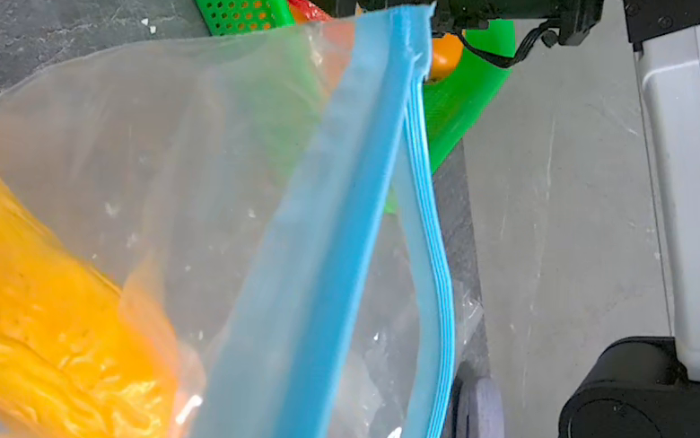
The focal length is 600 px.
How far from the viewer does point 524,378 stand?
2.753 ft

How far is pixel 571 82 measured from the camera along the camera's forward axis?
79.8 centimetres

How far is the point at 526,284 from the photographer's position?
0.836 m

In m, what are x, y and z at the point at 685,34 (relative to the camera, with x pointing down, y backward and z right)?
(-0.085, -0.339, 0.163)

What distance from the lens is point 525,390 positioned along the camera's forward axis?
2.755 feet

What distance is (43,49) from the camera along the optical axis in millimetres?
342

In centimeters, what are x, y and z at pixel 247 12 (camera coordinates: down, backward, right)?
(-13.0, -40.7, -7.2)

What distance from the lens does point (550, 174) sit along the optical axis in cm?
81.4

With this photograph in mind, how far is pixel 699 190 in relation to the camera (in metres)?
0.347

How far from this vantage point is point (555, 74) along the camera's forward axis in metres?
0.808

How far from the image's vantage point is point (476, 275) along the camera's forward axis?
0.786m
